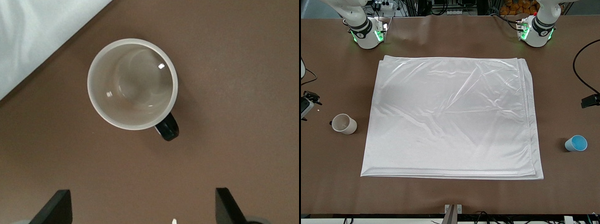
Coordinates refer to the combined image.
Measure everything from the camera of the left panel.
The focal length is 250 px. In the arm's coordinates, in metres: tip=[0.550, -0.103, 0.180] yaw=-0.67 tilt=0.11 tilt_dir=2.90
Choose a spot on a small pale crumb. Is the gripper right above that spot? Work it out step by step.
Small pale crumb: pixel (173, 222)
Spot straight below the gripper: (159, 139)
Error right in the picture ≈ 0.013 m
Error up in the picture ≈ -0.150 m
Picture right, in the arm's axes = (cos(yaw), sin(yaw)) = (cos(-0.67), sin(-0.67)) = (0.784, -0.621)
Picture up, in the arm's axes = (-sin(yaw), cos(yaw)) = (0.621, 0.784)
Move = error right × picture right + error up × picture up = 0.013 × (0.784, -0.621) + (-0.150) × (0.621, 0.784) = (-0.083, -0.126) m
Target = tip + move = (0.550, -0.103) + (-0.083, -0.126) = (0.467, -0.229) m
Distance to move = √((-0.083)² + (-0.126)²) = 0.151 m
Lined up (within 0.02 m)? 0.151 ≥ 0.02, so no
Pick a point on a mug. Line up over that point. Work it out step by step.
Mug: pixel (133, 83)
Spot straight below the gripper: (159, 139)
Error right in the picture ≈ -0.042 m
Error up in the picture ≈ 0.058 m
Picture right, in the arm's axes = (cos(yaw), sin(yaw)) = (cos(-0.67), sin(-0.67)) = (0.784, -0.621)
Picture up, in the arm's axes = (-sin(yaw), cos(yaw)) = (0.621, 0.784)
Move = error right × picture right + error up × picture up = -0.042 × (0.784, -0.621) + 0.058 × (0.621, 0.784) = (0.003, 0.072) m
Target = tip + move = (0.550, -0.103) + (0.003, 0.072) = (0.553, -0.031) m
Distance to move = √(0.003² + 0.072²) = 0.072 m
Lined up before moving (within 0.02 m)? 0.072 ≥ 0.02, so no
